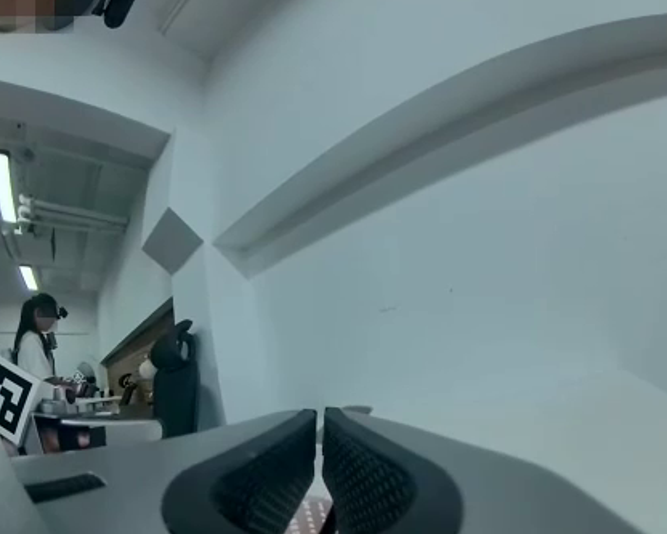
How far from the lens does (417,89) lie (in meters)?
0.53

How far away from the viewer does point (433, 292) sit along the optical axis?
23.89 inches

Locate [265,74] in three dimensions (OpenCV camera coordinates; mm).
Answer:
(-310, -912, 969)

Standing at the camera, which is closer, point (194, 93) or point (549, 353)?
point (549, 353)

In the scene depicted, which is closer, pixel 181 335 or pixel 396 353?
pixel 396 353

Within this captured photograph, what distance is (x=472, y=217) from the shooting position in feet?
1.89

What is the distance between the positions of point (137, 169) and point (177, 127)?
1.95m

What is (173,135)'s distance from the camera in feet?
3.50

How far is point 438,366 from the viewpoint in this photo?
22.32 inches

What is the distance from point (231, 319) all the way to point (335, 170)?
68.4cm

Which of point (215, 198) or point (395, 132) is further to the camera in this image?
point (215, 198)

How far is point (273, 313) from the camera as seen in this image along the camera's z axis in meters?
0.93

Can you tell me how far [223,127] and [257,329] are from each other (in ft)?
3.35

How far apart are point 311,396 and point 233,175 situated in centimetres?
92.7

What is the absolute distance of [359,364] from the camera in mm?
692

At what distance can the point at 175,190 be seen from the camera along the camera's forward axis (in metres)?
0.93

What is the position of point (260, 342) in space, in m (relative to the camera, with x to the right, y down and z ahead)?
(-0.305, 0.312, 0.950)

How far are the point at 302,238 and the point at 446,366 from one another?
641 mm

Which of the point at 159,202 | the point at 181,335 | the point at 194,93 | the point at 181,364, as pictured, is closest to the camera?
the point at 181,364

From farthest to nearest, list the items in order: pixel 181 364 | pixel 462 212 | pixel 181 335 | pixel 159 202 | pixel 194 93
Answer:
pixel 194 93 > pixel 159 202 > pixel 181 335 > pixel 181 364 > pixel 462 212

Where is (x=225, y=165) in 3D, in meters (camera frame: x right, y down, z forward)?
(-0.482, -0.463, 1.006)

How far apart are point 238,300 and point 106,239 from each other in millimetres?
3859

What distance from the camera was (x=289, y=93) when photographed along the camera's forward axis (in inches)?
32.37
